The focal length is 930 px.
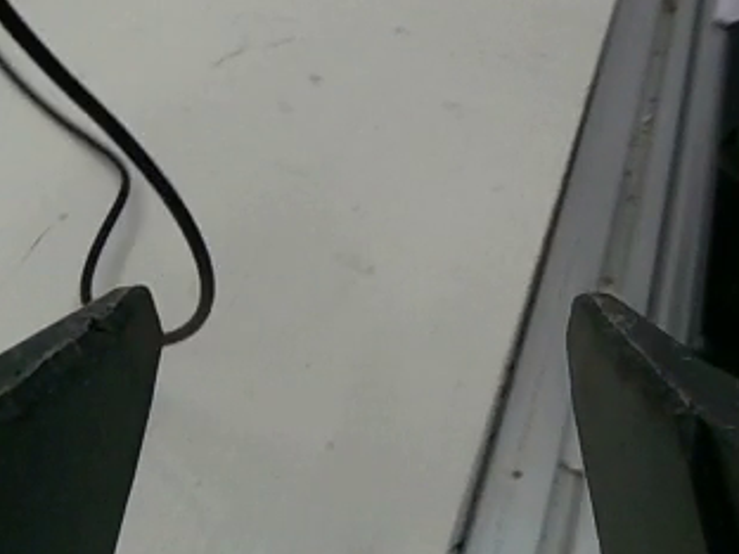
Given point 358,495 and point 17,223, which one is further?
point 17,223

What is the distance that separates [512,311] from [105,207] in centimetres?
14.2

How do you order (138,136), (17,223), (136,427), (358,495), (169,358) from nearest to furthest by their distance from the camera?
(136,427)
(358,495)
(169,358)
(17,223)
(138,136)

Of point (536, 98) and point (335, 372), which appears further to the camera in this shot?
point (536, 98)

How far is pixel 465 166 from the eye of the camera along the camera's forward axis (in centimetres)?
35.0

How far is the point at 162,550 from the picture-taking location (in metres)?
0.25

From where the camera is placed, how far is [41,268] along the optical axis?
0.985ft

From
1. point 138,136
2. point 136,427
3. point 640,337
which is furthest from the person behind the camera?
point 138,136

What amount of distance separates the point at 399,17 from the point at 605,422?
311 millimetres

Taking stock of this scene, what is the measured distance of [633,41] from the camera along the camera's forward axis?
427mm

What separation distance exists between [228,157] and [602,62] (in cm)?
17.8

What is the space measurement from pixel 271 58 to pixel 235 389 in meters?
0.16

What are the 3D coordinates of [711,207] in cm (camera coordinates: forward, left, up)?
(34.4, -12.8, 2.6)

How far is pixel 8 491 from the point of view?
0.10m

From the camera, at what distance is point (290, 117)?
1.171 ft

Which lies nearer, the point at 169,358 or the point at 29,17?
the point at 169,358

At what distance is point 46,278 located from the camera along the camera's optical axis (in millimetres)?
298

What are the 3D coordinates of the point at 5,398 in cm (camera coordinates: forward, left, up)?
(10.0, 3.8, -1.3)

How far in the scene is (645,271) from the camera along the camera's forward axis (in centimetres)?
34.0

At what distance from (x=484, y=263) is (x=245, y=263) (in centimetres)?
8.2

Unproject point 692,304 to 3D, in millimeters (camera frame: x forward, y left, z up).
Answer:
(315, -110, -9)

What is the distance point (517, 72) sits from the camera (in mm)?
390

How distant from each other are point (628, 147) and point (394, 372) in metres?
0.16
